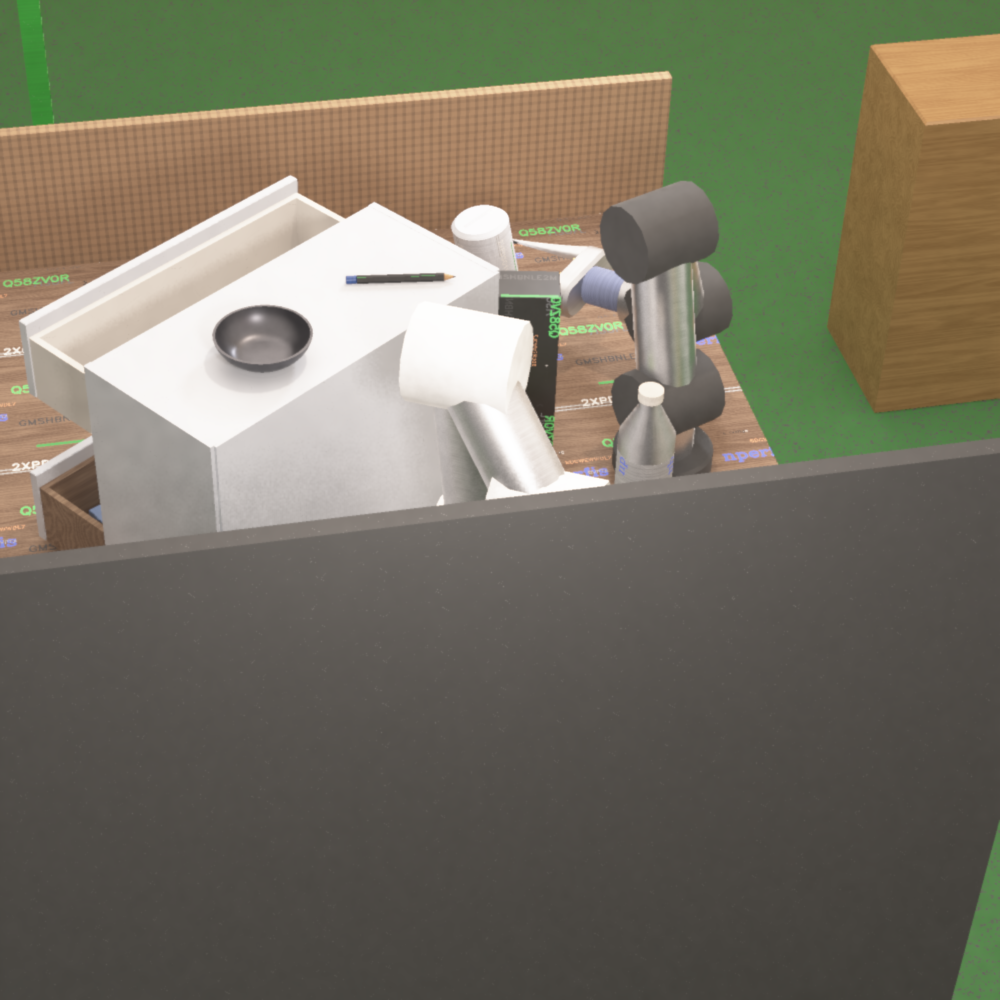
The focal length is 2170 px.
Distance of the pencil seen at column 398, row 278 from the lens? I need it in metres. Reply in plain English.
The camera is 2.5 m from the pencil seen at column 398, row 278.

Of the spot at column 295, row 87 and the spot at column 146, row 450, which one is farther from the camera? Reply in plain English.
The spot at column 295, row 87 is the more distant one.

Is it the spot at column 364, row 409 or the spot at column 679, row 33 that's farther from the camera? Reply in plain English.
The spot at column 679, row 33 is the farther one.

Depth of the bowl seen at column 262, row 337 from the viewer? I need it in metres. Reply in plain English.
The depth is 2.4 m.

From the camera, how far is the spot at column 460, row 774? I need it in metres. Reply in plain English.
The spot at column 460, row 774 sits about 2.0 m away.

